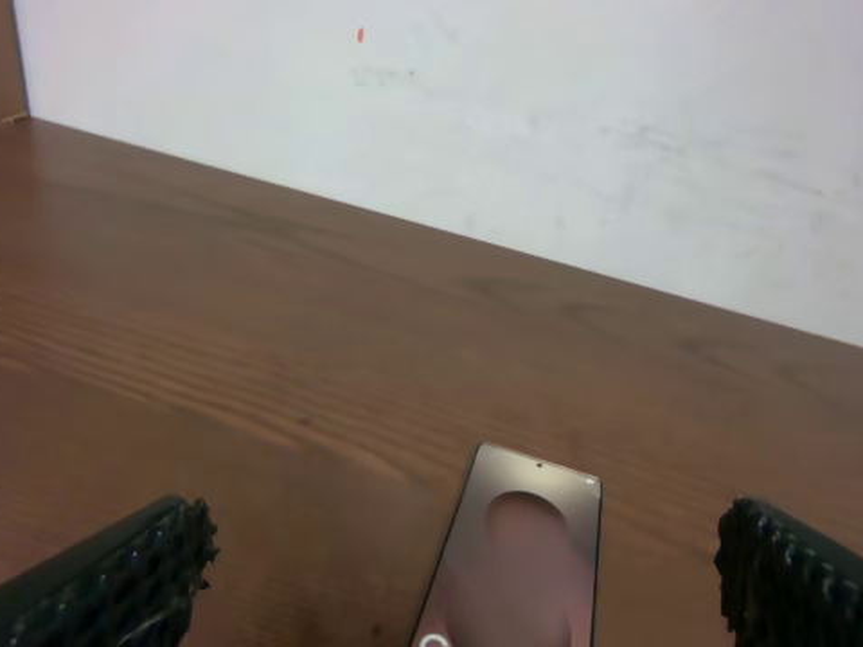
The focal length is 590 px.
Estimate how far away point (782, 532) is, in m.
0.09
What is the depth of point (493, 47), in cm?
53.2
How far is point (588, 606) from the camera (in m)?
0.27
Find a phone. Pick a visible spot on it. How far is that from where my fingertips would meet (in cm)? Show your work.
Where the fingertips would meet: pixel (461, 530), depth ≈ 9.5 cm
Phone: pixel (511, 590), depth ≈ 27.3 cm
Ahead = object depth − fingertip depth = 27.3 − 9.5 = 17.8 cm
Right of the fingertips ≈ 2.2 cm
Down from the fingertips ≈ 9.1 cm
Straight-line distance = √(ahead² + right² + down²) = √(17.8² + 2.2² + 9.1²) = 20.1 cm
